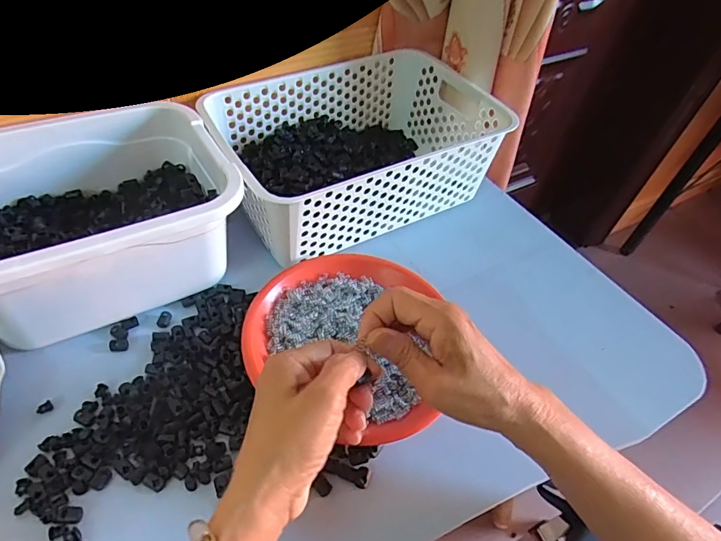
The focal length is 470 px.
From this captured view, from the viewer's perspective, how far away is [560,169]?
4.728ft

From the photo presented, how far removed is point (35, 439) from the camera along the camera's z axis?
34.1 cm

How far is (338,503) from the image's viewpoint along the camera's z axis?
355 millimetres

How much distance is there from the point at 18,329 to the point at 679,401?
1.888ft

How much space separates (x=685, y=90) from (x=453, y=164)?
3.288 ft

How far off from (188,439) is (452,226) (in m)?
0.359

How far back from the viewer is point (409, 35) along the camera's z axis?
579 millimetres

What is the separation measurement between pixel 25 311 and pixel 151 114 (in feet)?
0.742

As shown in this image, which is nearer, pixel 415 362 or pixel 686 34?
pixel 415 362

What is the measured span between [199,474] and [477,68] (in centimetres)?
51.9

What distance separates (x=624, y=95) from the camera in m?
1.247

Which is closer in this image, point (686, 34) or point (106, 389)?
point (106, 389)

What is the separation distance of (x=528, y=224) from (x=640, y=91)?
35.85 inches

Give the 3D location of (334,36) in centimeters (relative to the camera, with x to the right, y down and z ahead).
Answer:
(-3.1, -27.2, 54.2)

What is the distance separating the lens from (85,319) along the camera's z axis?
0.397 metres

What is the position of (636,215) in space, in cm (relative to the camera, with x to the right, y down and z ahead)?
(79.7, -15.9, 142.3)

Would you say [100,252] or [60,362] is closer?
[100,252]

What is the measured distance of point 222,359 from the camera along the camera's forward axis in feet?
1.339

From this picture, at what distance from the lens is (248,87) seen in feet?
1.705

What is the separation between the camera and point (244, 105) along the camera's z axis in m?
0.528

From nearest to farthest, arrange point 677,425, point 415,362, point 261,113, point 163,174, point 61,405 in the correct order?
point 415,362 < point 61,405 < point 163,174 < point 261,113 < point 677,425

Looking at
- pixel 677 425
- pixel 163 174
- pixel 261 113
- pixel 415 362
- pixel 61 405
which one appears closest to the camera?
pixel 415 362

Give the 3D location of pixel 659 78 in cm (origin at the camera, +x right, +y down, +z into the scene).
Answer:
(72.2, -46.6, 119.1)
